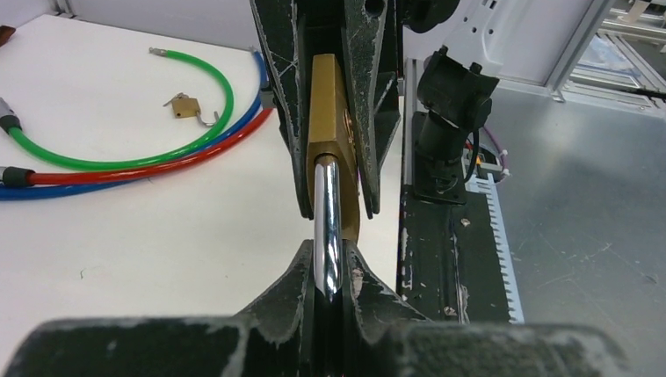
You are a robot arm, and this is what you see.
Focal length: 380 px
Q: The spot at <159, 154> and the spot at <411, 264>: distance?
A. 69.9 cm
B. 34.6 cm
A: B
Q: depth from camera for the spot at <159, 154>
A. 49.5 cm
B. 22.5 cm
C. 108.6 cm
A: A
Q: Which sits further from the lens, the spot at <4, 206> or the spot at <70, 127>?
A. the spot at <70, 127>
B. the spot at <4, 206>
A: A
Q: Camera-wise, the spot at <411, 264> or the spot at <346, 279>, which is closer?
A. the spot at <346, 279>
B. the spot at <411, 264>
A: A
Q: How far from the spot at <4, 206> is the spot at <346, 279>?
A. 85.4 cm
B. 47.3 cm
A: B
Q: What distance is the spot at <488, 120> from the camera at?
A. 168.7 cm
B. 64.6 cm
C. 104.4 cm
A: B
